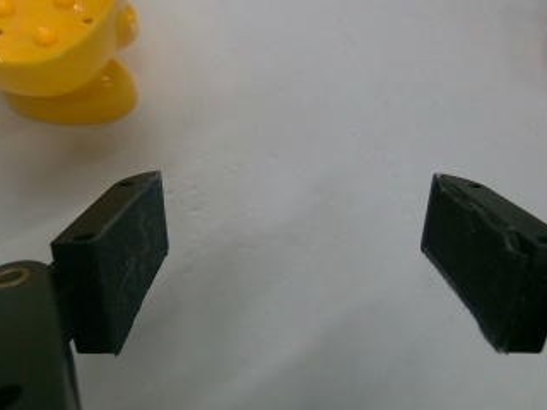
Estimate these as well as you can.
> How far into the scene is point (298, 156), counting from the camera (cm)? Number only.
16.4
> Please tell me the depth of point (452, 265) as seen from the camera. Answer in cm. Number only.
9.2
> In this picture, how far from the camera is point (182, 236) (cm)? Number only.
13.9
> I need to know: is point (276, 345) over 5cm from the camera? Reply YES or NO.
YES.
